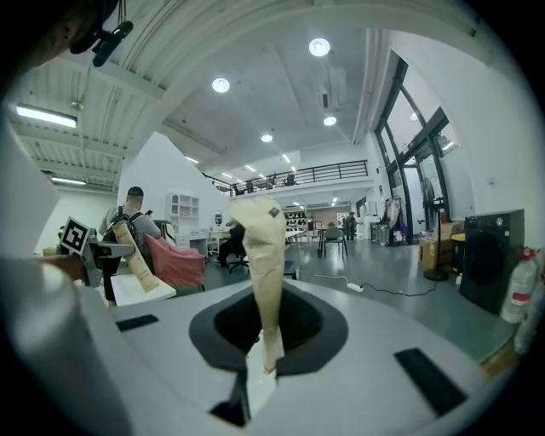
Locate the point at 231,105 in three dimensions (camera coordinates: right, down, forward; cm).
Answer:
(-162.4, -435.4, 399.5)

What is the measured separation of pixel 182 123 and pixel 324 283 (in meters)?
7.657

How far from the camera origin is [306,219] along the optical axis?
577.8 cm

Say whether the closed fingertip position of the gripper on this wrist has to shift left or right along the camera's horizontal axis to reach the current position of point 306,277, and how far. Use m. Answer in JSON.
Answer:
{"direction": "right", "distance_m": 0.555}

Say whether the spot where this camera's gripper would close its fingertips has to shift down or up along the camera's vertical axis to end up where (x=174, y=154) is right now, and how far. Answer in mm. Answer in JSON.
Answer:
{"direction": "up", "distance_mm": 1850}

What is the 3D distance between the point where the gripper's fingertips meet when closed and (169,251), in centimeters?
147.1

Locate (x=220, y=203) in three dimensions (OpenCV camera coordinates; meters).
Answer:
(-2.068, -0.504, 4.848)

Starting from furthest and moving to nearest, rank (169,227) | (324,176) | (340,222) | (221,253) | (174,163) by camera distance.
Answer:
1. (340,222)
2. (324,176)
3. (174,163)
4. (221,253)
5. (169,227)

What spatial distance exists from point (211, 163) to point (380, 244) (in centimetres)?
1014.9

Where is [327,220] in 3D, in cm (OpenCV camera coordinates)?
(314.1, 29.4, 702.4)

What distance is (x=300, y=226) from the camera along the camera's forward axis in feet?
19.620

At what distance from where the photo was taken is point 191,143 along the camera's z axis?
5.879 metres

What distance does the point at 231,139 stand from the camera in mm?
6021

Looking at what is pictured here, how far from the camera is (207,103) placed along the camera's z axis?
12.245 ft

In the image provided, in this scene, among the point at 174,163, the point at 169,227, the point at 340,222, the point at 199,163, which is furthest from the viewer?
the point at 199,163

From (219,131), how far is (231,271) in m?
6.322

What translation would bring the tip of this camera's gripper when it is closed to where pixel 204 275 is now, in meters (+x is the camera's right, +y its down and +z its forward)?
(-1.271, 1.074, 2.029)

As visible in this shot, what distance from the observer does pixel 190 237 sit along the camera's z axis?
9.922ft

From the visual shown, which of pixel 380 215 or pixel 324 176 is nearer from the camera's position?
pixel 380 215

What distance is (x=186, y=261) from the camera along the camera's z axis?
3.837 ft

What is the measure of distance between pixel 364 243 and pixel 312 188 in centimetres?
314.0

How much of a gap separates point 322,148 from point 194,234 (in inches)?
261.16

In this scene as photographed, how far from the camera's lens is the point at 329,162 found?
5.638 metres

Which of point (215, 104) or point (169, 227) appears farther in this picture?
point (215, 104)

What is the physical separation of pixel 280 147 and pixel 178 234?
21.170 feet

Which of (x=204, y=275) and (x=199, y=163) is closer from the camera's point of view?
(x=204, y=275)

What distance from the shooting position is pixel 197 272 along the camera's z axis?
4.144 feet
